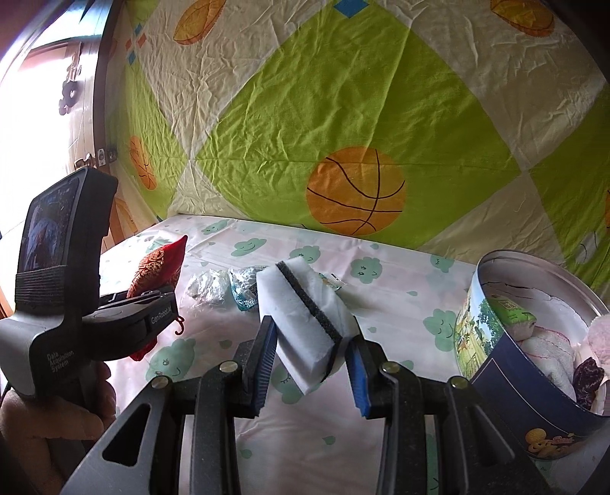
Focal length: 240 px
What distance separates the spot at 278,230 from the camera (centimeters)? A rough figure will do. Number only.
42
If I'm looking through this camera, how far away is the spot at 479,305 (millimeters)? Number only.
156
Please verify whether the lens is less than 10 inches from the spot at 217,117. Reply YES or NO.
NO
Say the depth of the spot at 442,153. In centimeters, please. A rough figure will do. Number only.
24
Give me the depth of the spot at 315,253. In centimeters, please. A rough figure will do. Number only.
35
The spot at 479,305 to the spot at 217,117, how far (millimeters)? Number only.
446
